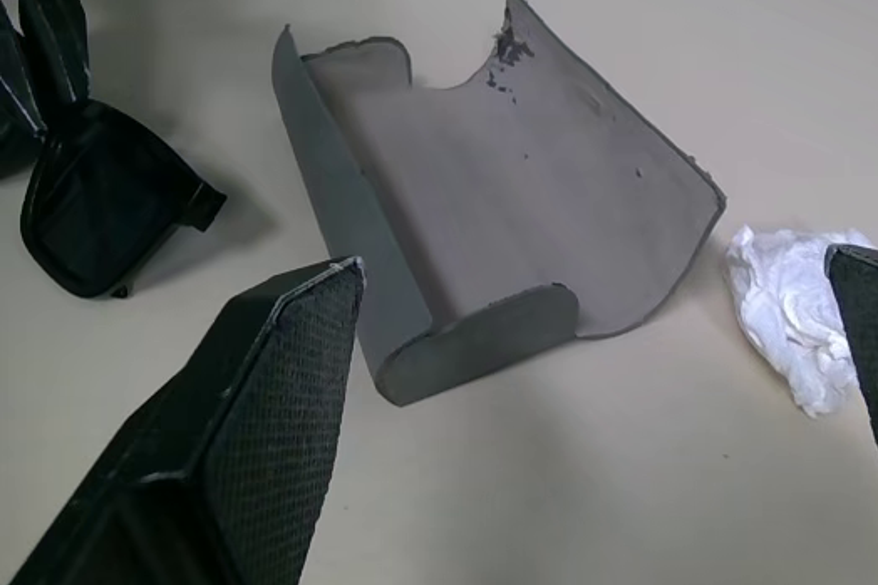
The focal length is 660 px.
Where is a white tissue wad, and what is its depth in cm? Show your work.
Position in the image: (783, 295)
Opposite edges: (795, 399), (800, 233)
Span in pixels = √((800 − 795)² + (399 − 233)²) = 166 px
Real span ≈ 5.5 cm
Distance = focal length × real span / span in pixels = 660 × 5.5 / 166 = 21.9 cm
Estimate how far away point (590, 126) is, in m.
0.279
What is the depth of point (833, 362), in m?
0.199
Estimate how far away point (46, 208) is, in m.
0.207
